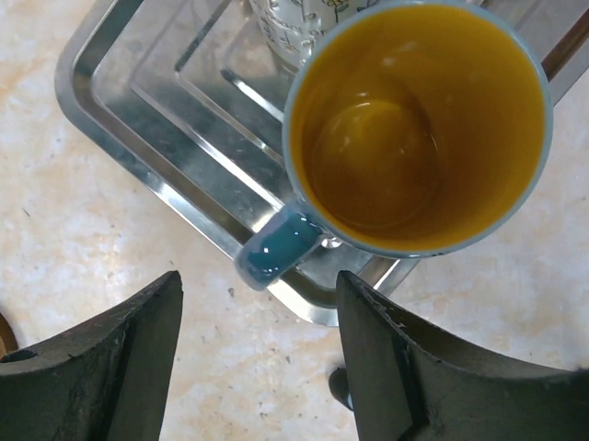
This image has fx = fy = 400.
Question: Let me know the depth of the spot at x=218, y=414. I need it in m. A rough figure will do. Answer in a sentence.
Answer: The z-distance from the camera to the spot at x=218, y=414 is 0.26 m.

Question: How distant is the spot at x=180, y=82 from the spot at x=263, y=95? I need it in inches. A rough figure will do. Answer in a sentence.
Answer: A straight line from the spot at x=263, y=95 to the spot at x=180, y=82 would be 2 in long.

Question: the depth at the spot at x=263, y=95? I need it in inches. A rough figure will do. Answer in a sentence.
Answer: Relative to the camera, the spot at x=263, y=95 sits at a depth of 10 in.

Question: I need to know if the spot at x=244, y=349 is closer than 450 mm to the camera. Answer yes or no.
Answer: Yes.

